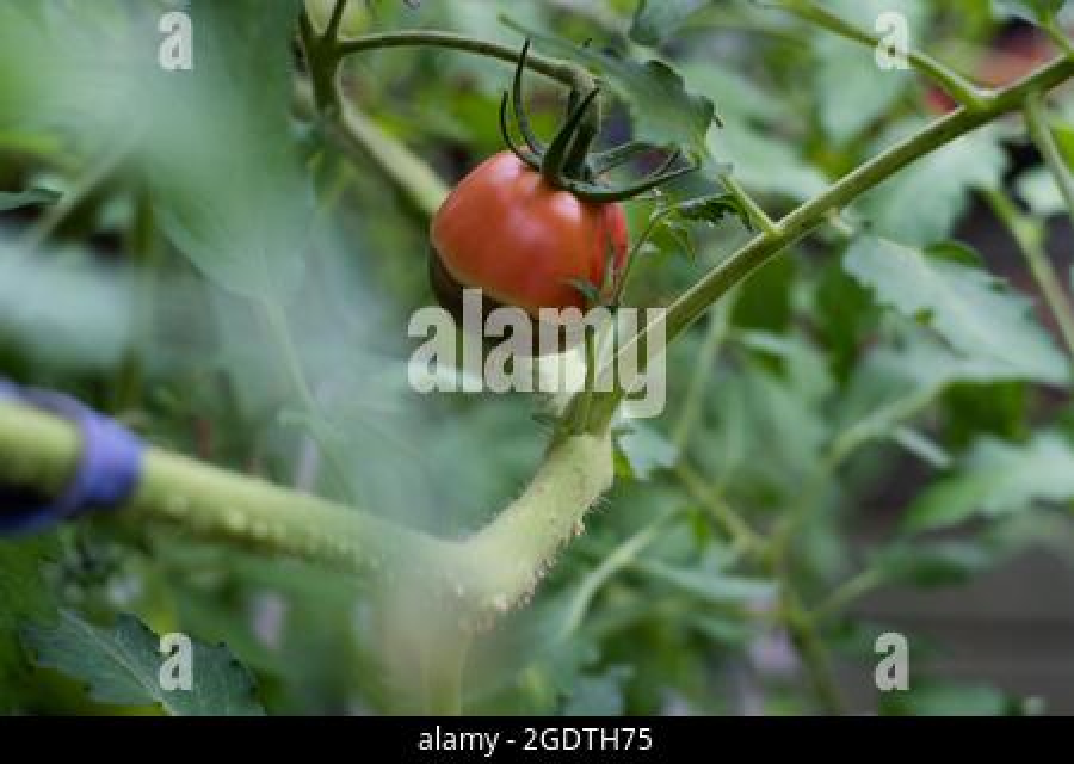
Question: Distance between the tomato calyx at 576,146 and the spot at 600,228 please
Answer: roughly 2.5 centimeters

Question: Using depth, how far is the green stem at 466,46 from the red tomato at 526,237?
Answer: About 5.9 centimeters apart.

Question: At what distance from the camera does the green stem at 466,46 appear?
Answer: Maybe 65.7 centimeters.

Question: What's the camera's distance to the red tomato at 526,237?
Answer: Approximately 65.2 centimeters.

